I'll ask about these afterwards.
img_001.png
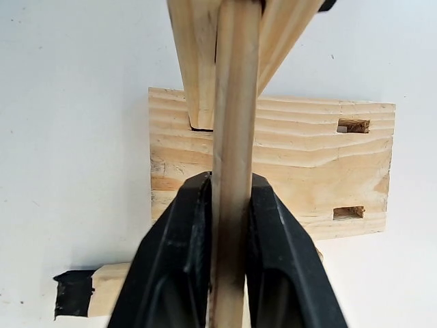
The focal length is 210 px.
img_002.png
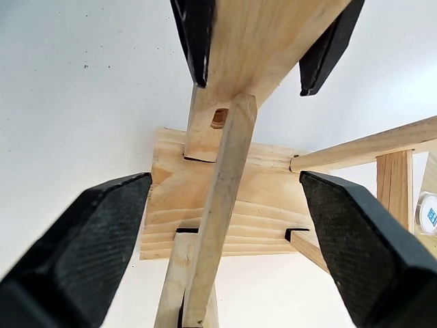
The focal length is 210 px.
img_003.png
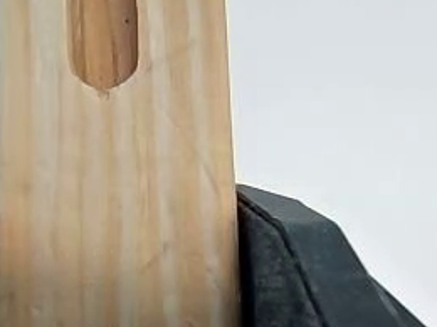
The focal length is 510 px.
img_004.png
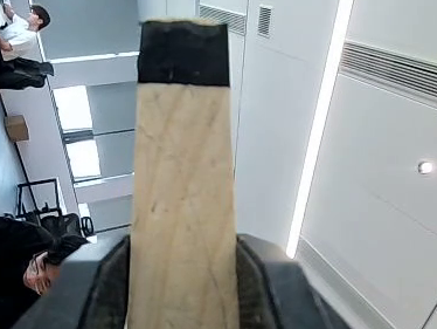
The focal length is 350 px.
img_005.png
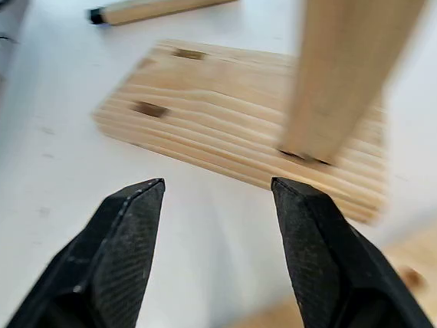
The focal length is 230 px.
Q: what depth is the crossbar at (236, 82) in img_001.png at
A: Close to 69 mm.
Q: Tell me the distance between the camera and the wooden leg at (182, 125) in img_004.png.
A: About 100 mm from the camera.
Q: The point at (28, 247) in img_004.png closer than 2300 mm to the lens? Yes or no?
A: yes
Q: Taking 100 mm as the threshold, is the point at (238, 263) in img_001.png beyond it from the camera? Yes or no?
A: no
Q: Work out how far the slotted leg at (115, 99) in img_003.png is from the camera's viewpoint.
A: Maybe 88 mm.
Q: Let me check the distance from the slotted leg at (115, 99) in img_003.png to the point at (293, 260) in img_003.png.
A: They're about 40 mm apart.
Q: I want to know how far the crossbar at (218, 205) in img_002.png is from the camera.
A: Depth: 85 mm.
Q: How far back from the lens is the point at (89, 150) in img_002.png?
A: The depth is 216 mm.
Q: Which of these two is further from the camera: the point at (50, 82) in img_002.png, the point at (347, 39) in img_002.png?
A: The farther one is the point at (50, 82) in img_002.png.
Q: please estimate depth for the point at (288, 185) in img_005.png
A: The camera is 85 mm from the point at (288, 185) in img_005.png.
